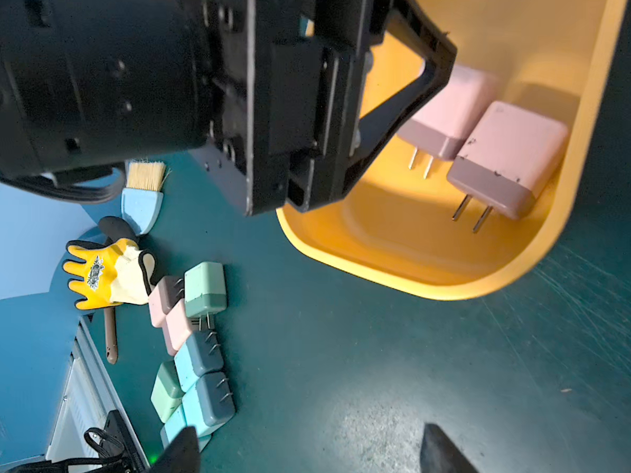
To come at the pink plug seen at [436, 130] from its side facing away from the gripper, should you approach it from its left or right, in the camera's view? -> right
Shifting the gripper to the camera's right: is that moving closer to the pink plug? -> yes
